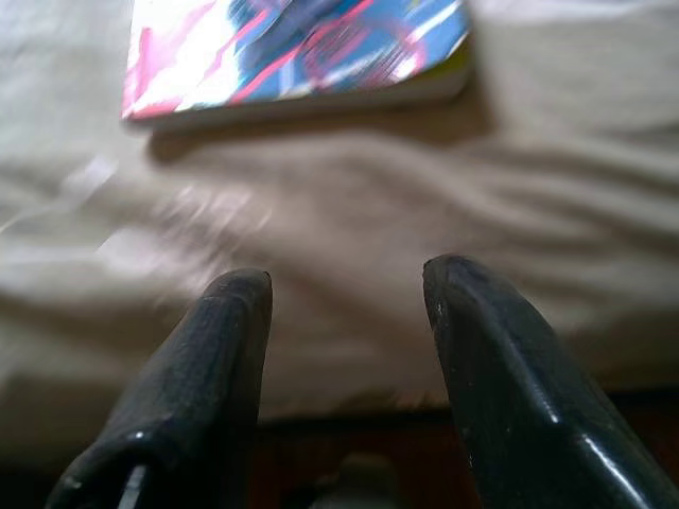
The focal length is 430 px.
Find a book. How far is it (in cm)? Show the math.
Location: (210, 60)
Opposite edges: (128, 64), (466, 64)
Apparent span = 466 - 128 = 338 px
Real span: about 13.6 cm
Distance = focal length * real span / apparent span = 430 * 13.6 / 338 = 17.3 cm
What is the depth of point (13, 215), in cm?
17.1
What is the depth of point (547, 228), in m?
0.150
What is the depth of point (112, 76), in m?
0.183
